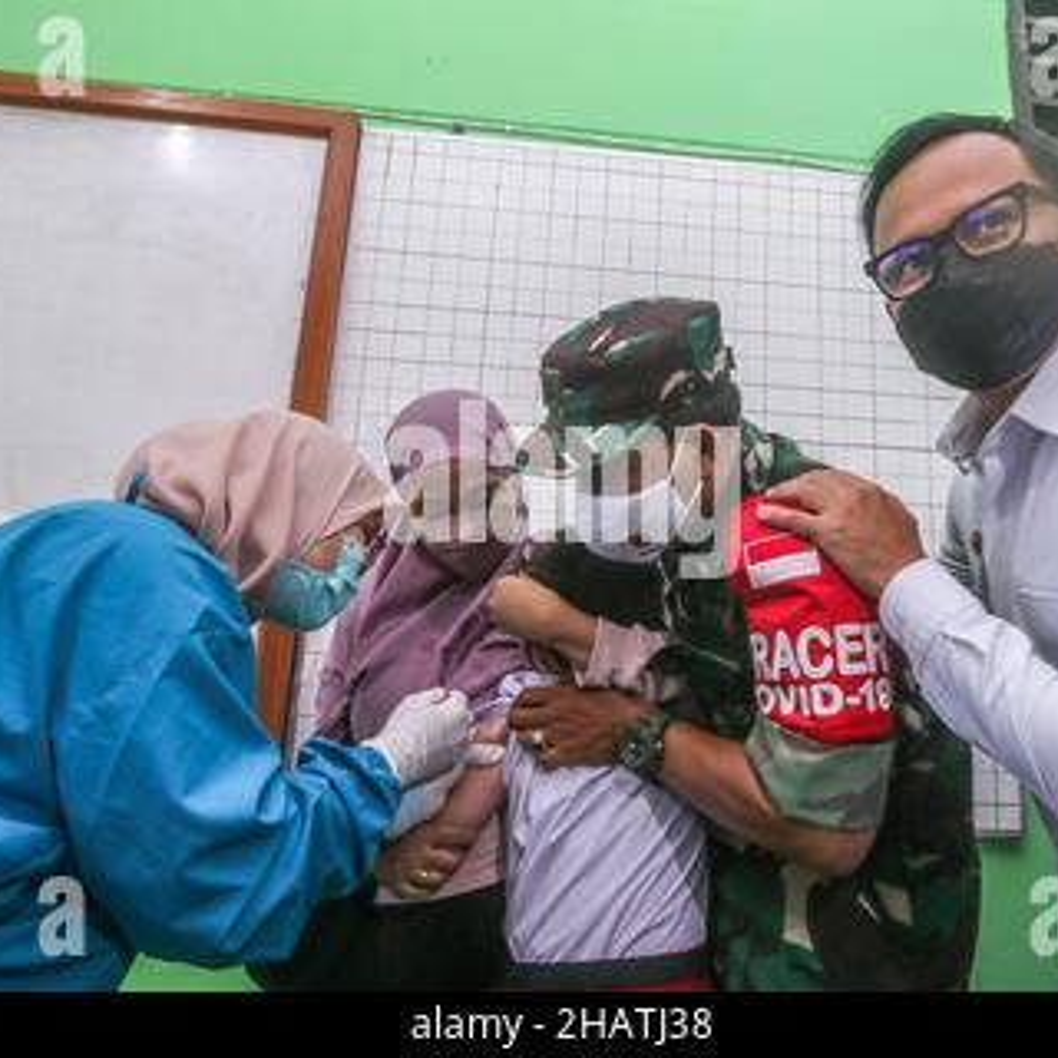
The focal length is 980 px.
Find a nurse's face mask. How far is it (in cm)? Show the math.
Pixel: (315, 586)
Endpoints: (269, 619), (365, 543)
Apparent span = sqrt((365 - 269)^2 + (619 - 543)^2) = 122 px
Real span ≈ 11.2 cm
Distance from the camera = focal length * real span / apparent span = 980 * 11.2 / 122 = 90.0 cm
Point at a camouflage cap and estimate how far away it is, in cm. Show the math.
Pixel: (629, 375)
Endpoints: (527, 444), (719, 315)
Apparent span = sqrt((719 - 527)^2 + (444 - 315)^2) = 231 px
Real span ≈ 20.9 cm
Distance from the camera = focal length * real span / apparent span = 980 * 20.9 / 231 = 88.7 cm
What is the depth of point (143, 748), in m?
0.661
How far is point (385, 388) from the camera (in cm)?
126.5
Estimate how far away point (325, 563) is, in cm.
90.2
